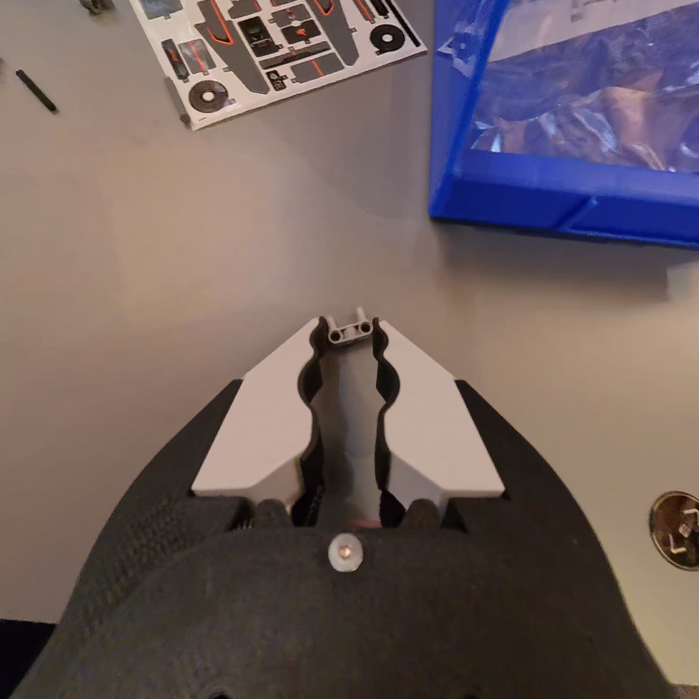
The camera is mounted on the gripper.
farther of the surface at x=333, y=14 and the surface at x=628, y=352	The surface at x=333, y=14.
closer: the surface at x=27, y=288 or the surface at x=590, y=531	The surface at x=590, y=531.
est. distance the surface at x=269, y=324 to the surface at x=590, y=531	141mm.
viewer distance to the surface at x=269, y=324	154mm.
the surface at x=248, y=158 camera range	173mm.
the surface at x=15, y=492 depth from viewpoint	132mm.
